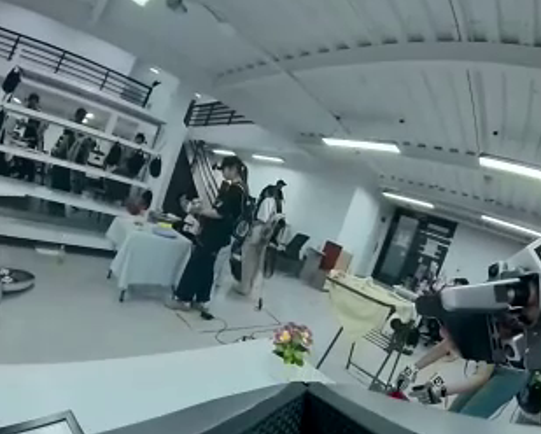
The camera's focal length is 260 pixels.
1. Which is further off, pixel [356, 144] or pixel [365, 202]? Reply in plain English.
Pixel [365, 202] is the farther one.
2. How far does the camera sit from pixel [254, 270]? Reply in plain English.
Roughly 3.66 m from the viewpoint.
3. For pixel [394, 104] and pixel [107, 305], which is farther from the camera? Reply in plain English.
Pixel [394, 104] is further away.
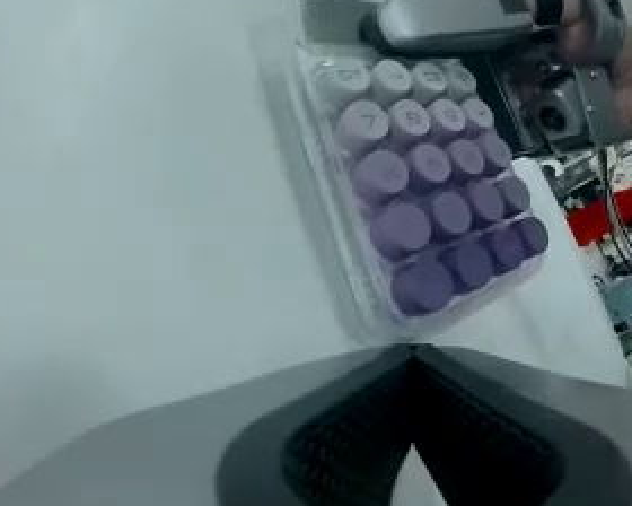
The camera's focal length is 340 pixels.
4. Which is further off, pixel [581, 73] or pixel [118, 362]? Reply in plain English.
Pixel [581, 73] is the farther one.
5. How far does the camera sit from pixel [578, 129]? Reply in plain English.
Roughly 0.14 m from the viewpoint.
6. For pixel [152, 86] and pixel [581, 145], which is farther from the camera? Reply in plain English.
Pixel [581, 145] is further away.
